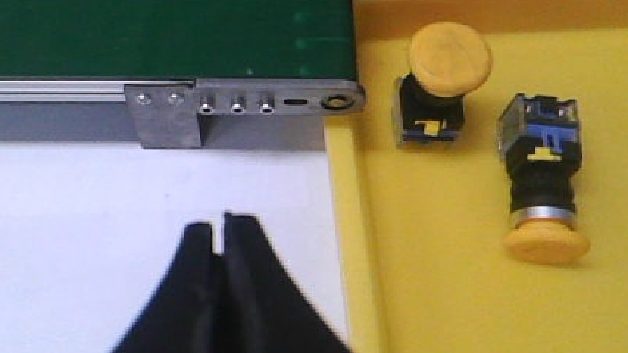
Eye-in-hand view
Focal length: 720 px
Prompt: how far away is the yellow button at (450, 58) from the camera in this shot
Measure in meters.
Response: 0.332

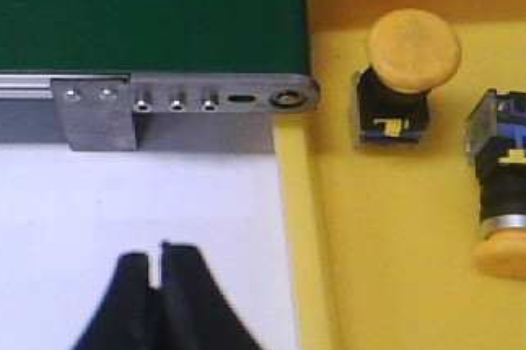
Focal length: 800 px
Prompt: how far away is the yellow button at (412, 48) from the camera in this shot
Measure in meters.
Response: 0.330

